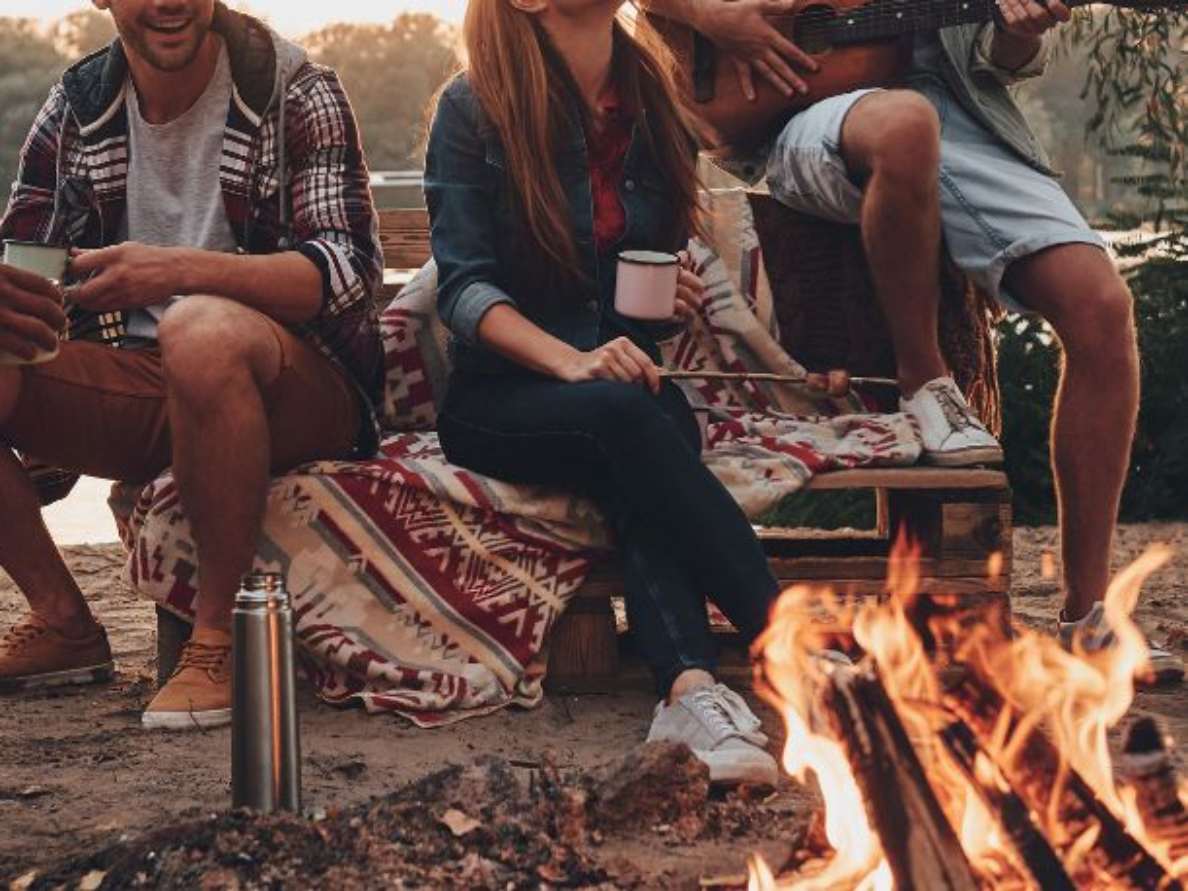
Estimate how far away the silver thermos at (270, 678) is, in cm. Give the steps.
Opposite edges: (265, 571), (265, 813)
Actual size parallel to the image plane: about 39.9 cm
Size in pixels = 813 - 571 = 242 px
Focal length: about 1830 px
Distance = focal length * actual size / size in pixels = 1830 * 39.9 / 242 = 301.7 cm
